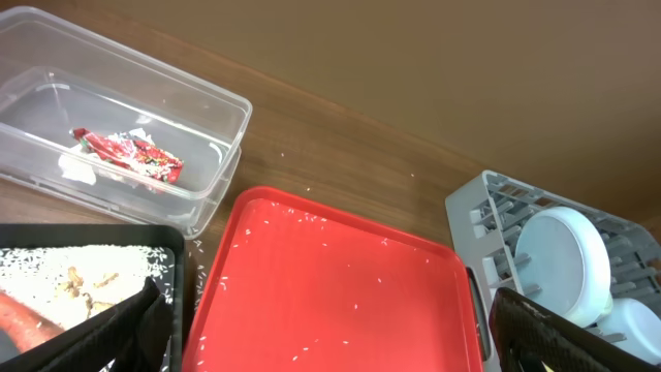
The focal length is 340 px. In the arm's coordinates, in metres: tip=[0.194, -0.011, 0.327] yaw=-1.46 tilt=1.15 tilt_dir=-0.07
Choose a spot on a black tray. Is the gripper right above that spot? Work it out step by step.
Black tray: at (19, 236)
Where the gripper would land: below the image
Gap right in the image ≈ -0.221 m
Gap up in the image ≈ 0.136 m
Image right, in the arm's axes = (cos(yaw), sin(yaw)) = (cos(-1.46), sin(-1.46)) = (0.111, -0.994)
Image up, in the arm's axes = (-sin(yaw), cos(yaw)) = (0.994, 0.111)
Move = gap right · image right + gap up · image up = -0.221 · (0.111, -0.994) + 0.136 · (0.994, 0.111) = (0.111, 0.235) m
Goal = tip + move = (0.194, -0.011) + (0.111, 0.235) = (0.305, 0.224) m
Distance to move = √(0.111² + 0.235²) = 0.260 m
Lined up (within 0.02 m)? 0.260 ≥ 0.02, so no
